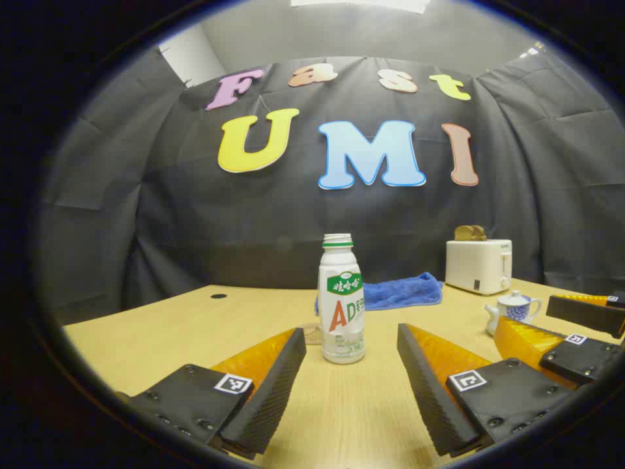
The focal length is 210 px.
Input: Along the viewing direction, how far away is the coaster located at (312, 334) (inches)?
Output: 14.2in
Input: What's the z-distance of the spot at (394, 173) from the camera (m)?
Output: 0.636m
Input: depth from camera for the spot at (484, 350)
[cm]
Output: 19.1cm
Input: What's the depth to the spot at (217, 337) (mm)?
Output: 346mm
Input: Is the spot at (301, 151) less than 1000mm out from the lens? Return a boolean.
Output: true
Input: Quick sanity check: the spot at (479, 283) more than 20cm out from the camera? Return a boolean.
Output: true
